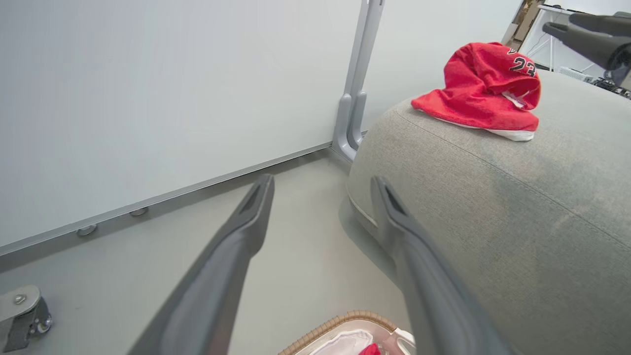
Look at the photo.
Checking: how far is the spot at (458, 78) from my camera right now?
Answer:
About 15.6 in.
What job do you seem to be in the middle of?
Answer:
You seem to be gathering clothing from the upholstered seat into a basket, though the photo alone doesn't make this certain.
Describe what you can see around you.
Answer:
Your two dark gripper fingers point out over a pale grey floor, with white panels and metal supports behind. On the right, a red fabric item lies on a rounded grey upholstered surface, and another dark gripper shows in the top right corner. At the bottom is the rim of a woven-looking container with something white and red inside.
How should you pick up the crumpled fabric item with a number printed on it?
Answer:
Pinch a raised fold of the fabric between your fingers and lift it gently, so it doesn't slip or snag.
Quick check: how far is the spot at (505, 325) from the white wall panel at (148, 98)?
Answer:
approx 26.4 in
